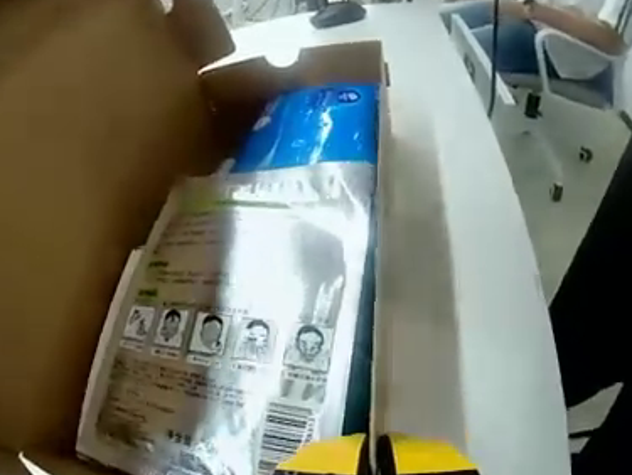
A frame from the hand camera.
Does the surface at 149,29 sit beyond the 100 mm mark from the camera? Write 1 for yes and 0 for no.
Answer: 1
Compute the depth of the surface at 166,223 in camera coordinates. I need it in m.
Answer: 0.192 m
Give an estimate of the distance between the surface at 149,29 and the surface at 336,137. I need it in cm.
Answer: 15.6 cm
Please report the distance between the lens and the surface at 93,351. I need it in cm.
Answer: 15.4 cm
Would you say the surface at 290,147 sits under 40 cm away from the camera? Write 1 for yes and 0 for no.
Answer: 1
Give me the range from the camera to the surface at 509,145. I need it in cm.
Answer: 139.7 cm
